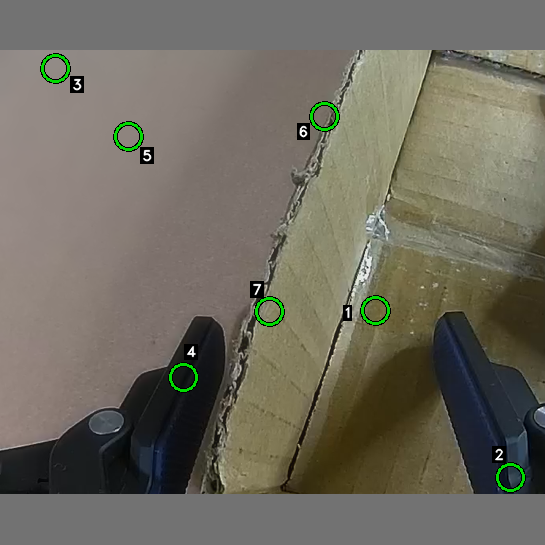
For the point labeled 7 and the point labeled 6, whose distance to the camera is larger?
the point labeled 6
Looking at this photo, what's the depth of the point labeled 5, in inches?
approx. 7.2 inches
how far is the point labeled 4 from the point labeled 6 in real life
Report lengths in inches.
approx. 4.5 inches
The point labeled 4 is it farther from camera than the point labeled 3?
no
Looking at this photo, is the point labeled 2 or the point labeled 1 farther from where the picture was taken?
the point labeled 1
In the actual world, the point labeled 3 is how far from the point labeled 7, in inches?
approx. 7.9 inches
